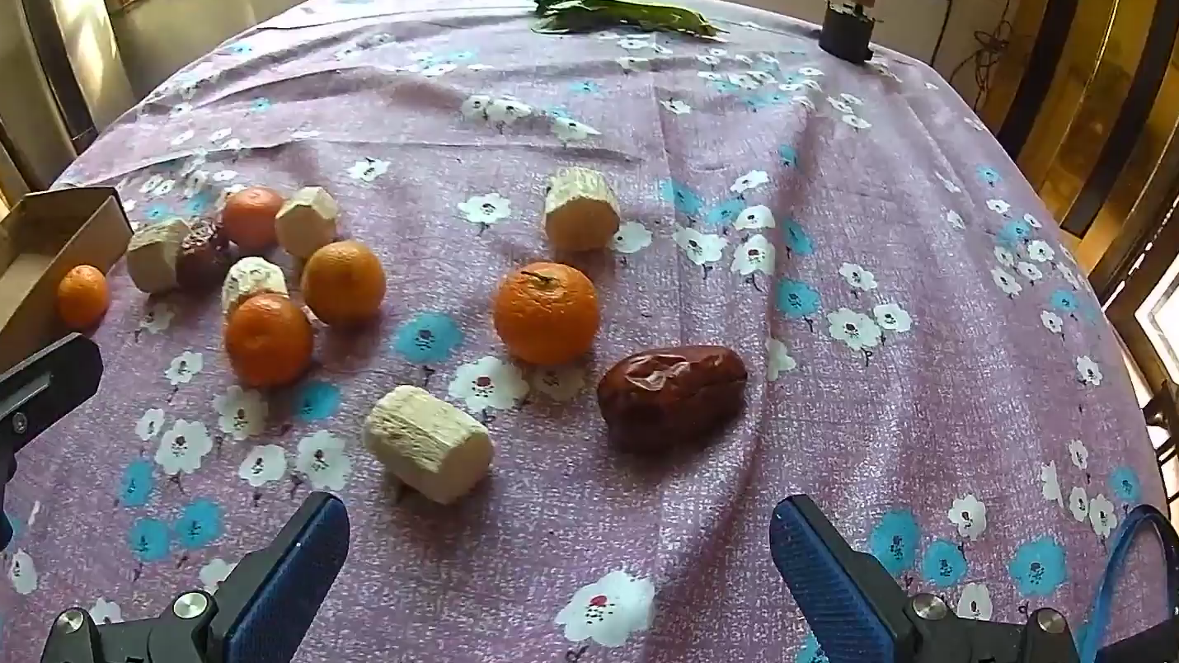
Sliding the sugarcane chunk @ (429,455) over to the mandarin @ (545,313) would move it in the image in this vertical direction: up.
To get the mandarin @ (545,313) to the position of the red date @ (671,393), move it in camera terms 3.7 cm right, 2.4 cm down and 2.0 cm back.
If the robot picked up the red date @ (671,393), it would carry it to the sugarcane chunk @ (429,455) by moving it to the left in the frame.
